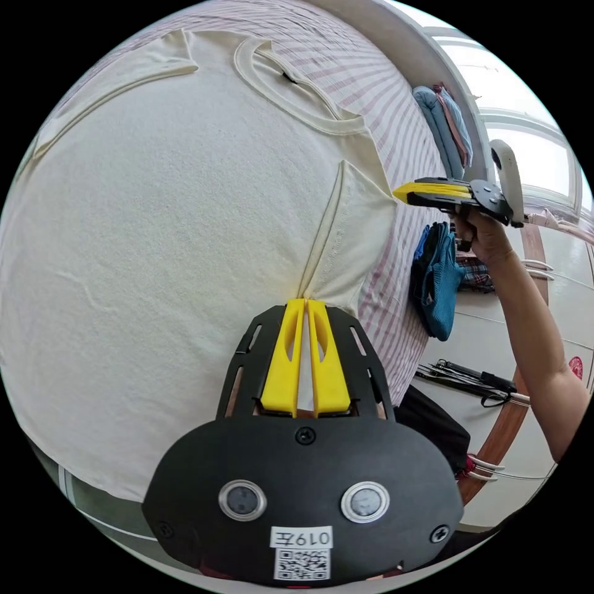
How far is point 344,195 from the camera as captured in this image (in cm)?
19.8

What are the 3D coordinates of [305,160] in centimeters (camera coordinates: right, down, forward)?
(0.7, -15.7, 15.8)

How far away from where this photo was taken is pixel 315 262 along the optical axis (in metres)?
0.190

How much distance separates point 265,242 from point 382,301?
244mm

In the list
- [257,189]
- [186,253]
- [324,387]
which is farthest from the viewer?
[257,189]

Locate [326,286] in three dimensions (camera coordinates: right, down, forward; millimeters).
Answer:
(32, -17, 202)

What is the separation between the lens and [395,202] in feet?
0.838

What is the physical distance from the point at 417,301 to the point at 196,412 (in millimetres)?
472

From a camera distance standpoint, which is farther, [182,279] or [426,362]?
[426,362]

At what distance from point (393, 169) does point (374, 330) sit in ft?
1.138

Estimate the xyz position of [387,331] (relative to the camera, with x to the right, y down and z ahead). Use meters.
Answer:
(0.183, 0.065, 0.335)

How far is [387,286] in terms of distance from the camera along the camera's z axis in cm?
30.5

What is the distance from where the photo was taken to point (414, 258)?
1.250ft

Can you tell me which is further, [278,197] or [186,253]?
[278,197]

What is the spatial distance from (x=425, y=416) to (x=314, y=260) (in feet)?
4.021

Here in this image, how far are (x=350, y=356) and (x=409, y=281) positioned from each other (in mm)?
404

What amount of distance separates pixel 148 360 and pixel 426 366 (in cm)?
144.6

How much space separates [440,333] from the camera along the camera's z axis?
1.520 ft

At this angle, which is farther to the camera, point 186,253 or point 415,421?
point 415,421

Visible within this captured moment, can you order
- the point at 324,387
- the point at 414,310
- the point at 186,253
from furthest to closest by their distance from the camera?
the point at 414,310 → the point at 186,253 → the point at 324,387

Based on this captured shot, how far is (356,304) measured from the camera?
25.5 centimetres

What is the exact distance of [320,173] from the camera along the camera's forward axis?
17.2 centimetres

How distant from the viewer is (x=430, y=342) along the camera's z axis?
42.60 inches
